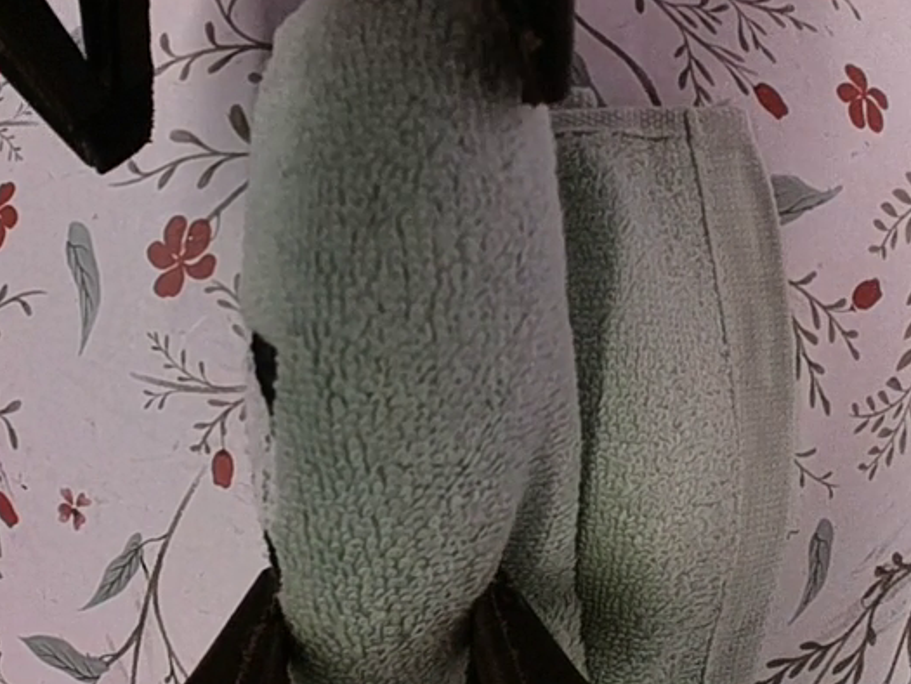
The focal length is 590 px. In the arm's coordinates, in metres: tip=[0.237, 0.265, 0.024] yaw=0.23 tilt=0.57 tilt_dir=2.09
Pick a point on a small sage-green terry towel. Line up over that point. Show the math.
Small sage-green terry towel: at (422, 459)
Where the gripper would land: (380, 589)
Error right in the image ≈ 0.011 m
Error up in the image ≈ 0.029 m
Image right, in the arm's axes = (cos(yaw), sin(yaw)) = (cos(0.23), sin(0.23)) = (0.974, 0.228)
Image up, in the arm's axes = (-sin(yaw), cos(yaw)) = (-0.228, 0.974)
Move = error right · image right + error up · image up = 0.011 · (0.974, 0.228) + 0.029 · (-0.228, 0.974) = (0.004, 0.031) m
New position = tip + move = (0.237, 0.265) + (0.004, 0.031) = (0.241, 0.296) m
Length of the move = √(0.004² + 0.031²) = 0.031 m
Lined up already (within 0.02 m)? 0.031 ≥ 0.02, so no
